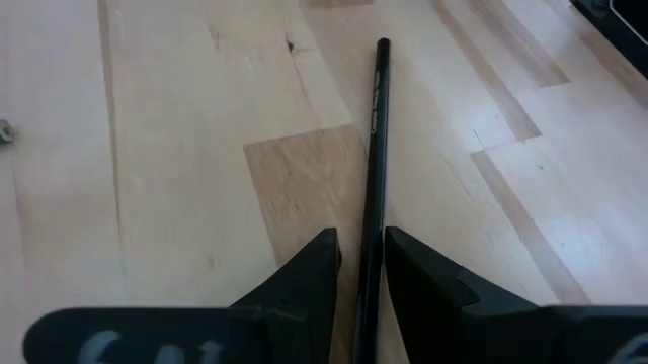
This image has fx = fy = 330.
Please tell me the depth of the spot at pixel x=408, y=117 as seen from the camera. [inches] Tell me briefly. Answer: That's 4.8 in.
What's the spatial distance between the spot at pixel x=219, y=184 and the spot at pixel x=513, y=299, in inches? Tell me briefly. Answer: The distance is about 3.2 in.
Which one is farther, camera-wise: the spot at pixel x=96, y=68 or the spot at pixel x=513, y=299? Tell me briefly. Answer: The farther one is the spot at pixel x=96, y=68.
Find the depth of the spot at pixel x=147, y=117. [inches] Tell me briefly. Answer: It's 4.1 in away.
Find the distance between the spot at pixel x=408, y=117 and the spot at pixel x=96, y=68. [inches] Tell me briefly. Answer: It comes to 4.3 in.
I'd like to know the distance between the spot at pixel x=147, y=117 and the spot at pixel x=351, y=141. [inches] Tell me briefly. Answer: approx 2.6 in
